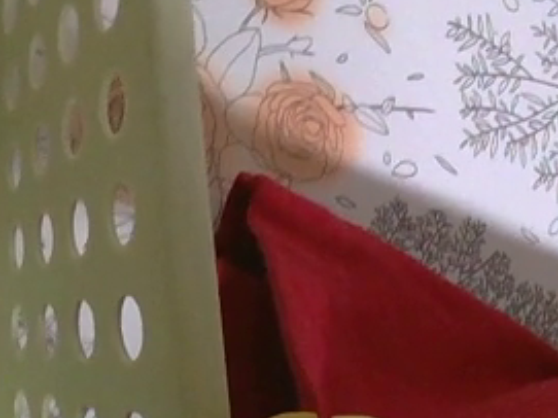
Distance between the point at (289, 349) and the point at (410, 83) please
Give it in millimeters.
89 mm.

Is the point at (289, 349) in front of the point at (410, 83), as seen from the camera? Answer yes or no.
Yes.

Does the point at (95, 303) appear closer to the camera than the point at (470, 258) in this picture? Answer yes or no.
Yes.

